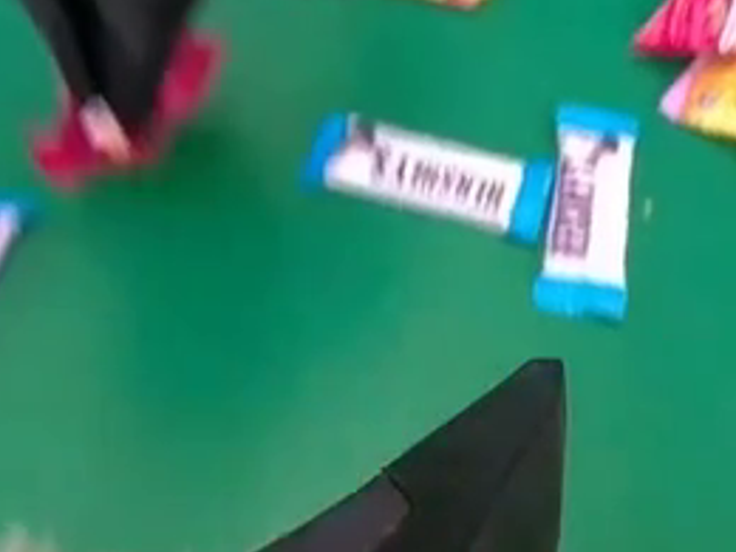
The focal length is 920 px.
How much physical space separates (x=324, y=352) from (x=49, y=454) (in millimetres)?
85

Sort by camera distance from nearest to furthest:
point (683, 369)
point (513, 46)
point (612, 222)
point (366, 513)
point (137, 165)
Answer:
1. point (366, 513)
2. point (683, 369)
3. point (612, 222)
4. point (137, 165)
5. point (513, 46)

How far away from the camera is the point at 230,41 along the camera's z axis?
0.41 meters

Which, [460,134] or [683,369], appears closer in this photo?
[683,369]

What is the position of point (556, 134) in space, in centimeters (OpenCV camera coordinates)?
(7.8, -5.9, 37.4)

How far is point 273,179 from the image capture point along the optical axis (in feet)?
1.20

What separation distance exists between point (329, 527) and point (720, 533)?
0.24 meters

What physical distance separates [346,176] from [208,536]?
0.459 ft

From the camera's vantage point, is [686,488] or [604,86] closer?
[686,488]

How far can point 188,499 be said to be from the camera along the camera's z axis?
295mm

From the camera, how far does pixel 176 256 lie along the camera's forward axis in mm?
347

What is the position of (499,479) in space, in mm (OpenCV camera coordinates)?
(11, 16, 73)

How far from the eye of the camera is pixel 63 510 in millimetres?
295

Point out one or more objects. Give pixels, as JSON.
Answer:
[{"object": "packet", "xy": [188, 77]}]

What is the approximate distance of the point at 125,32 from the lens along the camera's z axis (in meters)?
0.33

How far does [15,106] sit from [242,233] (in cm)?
10.9

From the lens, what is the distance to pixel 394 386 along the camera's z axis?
312 mm

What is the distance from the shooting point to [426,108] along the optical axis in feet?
1.26
